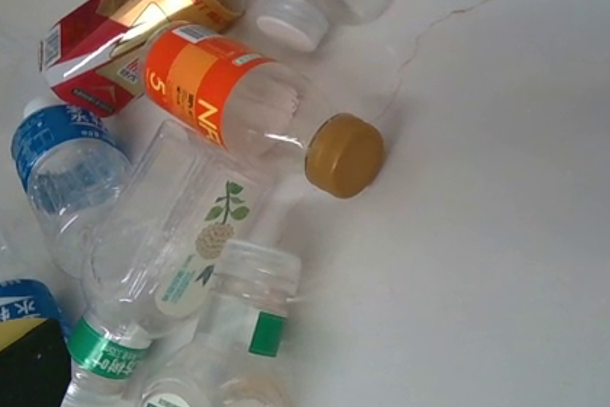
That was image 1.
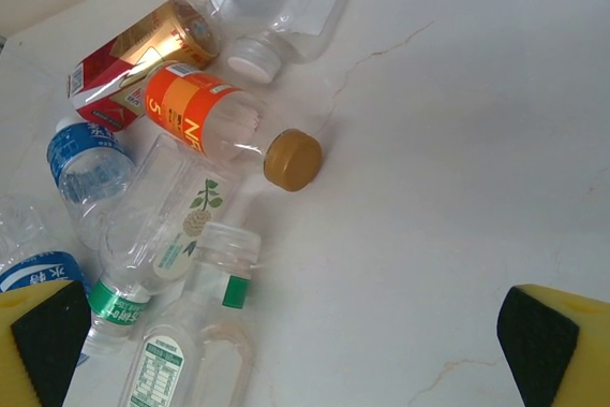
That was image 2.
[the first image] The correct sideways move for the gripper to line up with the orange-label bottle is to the left.
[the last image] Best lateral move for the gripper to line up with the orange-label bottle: left.
